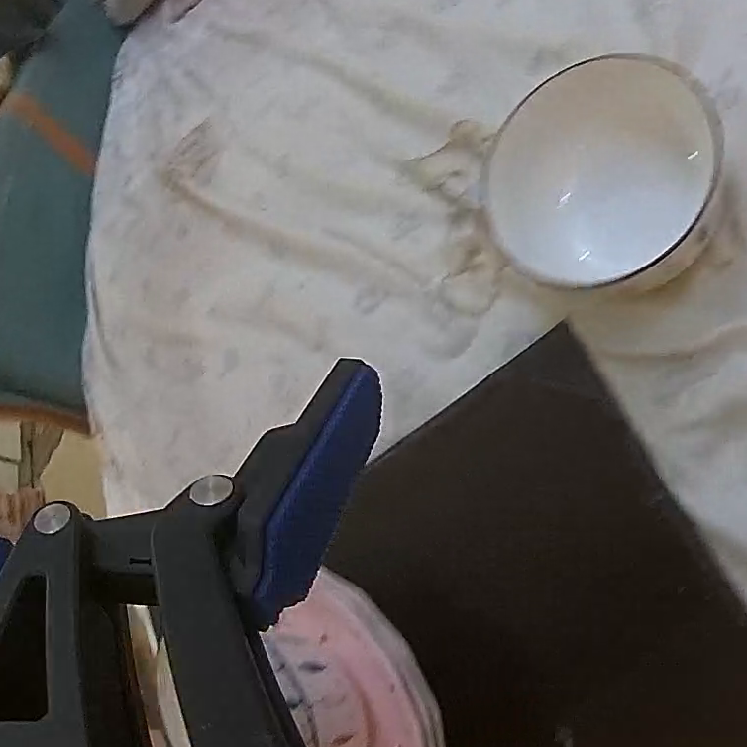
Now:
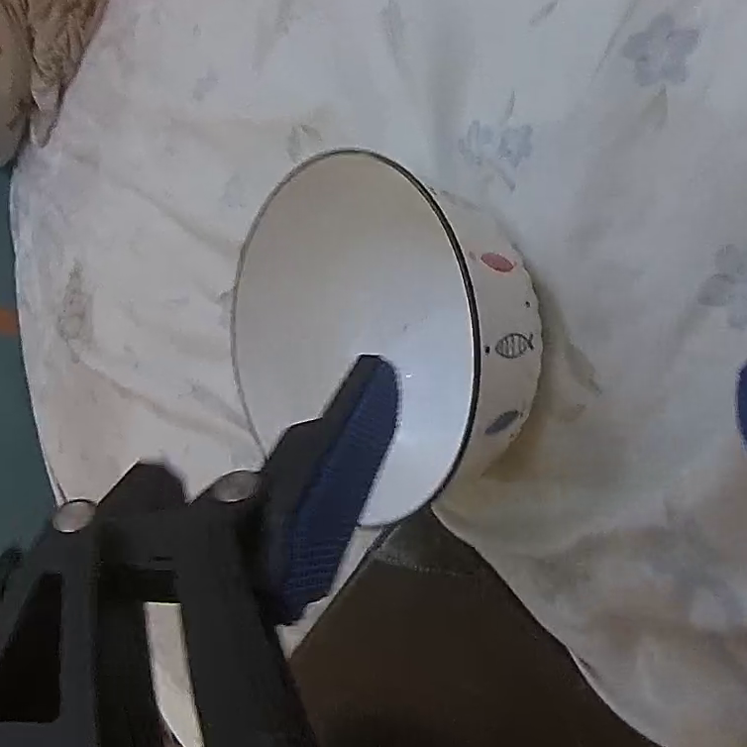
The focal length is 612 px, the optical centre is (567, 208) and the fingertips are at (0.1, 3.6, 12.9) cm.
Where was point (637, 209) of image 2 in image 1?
out of view
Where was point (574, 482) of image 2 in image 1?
[716, 306]
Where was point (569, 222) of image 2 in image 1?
out of view
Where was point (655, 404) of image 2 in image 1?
out of view
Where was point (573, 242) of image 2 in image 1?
out of view
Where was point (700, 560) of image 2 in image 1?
out of view
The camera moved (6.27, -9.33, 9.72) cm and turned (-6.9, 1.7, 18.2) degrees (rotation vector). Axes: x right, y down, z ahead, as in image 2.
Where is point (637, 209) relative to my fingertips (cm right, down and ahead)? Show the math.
In image 1: out of view, so can't triangulate
Depth ≈ 17.5 cm
Right of the camera = (x − centre x) × depth ÷ focal length = (637 − 567) × 17.5 ÷ 612 = 2.0 cm
Down from the camera = (y − centre y) × depth ÷ focal length = (209 − 208) × 17.5 ÷ 612 = 0.0 cm
Offset = (right, down, depth) − fingertips = (2.0, 0.0, 17.5) − (0.1, 3.6, 12.9) = (1.9, -3.6, 4.6) cm
Would the fingertips close on that exact spot? no
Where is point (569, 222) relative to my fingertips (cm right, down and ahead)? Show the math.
In image 1: out of view, so can't triangulate
Depth ≈ 18.6 cm
Right of the camera = (x − centre x) × depth ÷ focal length = (569 − 567) × 18.6 ÷ 612 = 0.1 cm
Down from the camera = (y − centre y) × depth ÷ focal length = (222 − 208) × 18.6 ÷ 612 = 0.4 cm
Offset = (right, down, depth) − fingertips = (0.1, 0.4, 18.6) − (0.1, 3.6, 12.9) = (0.0, -3.2, 5.7) cm
Would the fingertips close on that exact spot? no
